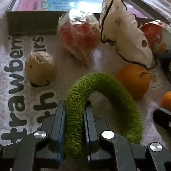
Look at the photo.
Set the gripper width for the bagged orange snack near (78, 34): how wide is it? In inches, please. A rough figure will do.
2 in or so.

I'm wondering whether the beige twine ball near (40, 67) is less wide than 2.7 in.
yes

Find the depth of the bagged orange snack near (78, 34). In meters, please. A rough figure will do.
0.15 m, roughly.

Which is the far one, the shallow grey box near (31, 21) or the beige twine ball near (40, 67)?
The shallow grey box is further.

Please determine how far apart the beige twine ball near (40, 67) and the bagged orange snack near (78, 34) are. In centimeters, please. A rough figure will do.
Best guess: 5 cm.

